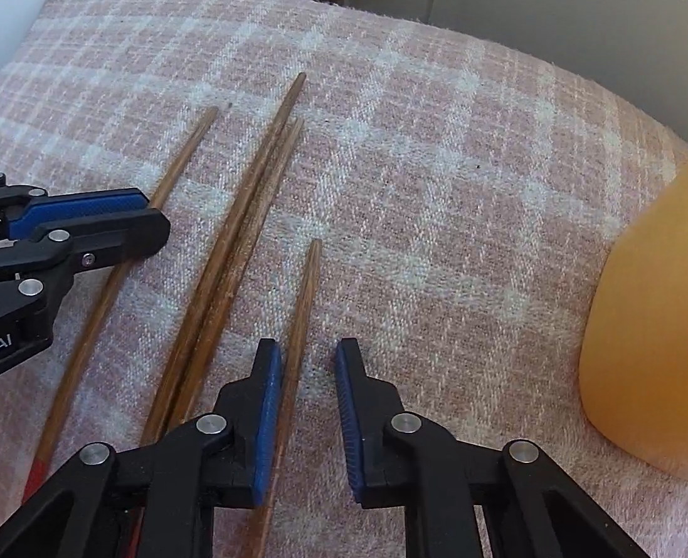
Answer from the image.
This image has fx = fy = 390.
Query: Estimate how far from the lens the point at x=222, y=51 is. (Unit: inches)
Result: around 6.4 in
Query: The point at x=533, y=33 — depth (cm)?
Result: around 25.3 cm
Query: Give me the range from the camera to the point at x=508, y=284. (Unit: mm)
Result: around 130 mm
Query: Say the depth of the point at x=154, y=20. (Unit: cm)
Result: around 17.5 cm
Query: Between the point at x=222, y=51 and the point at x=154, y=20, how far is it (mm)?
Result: around 69 mm
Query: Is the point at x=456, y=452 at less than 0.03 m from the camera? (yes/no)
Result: no
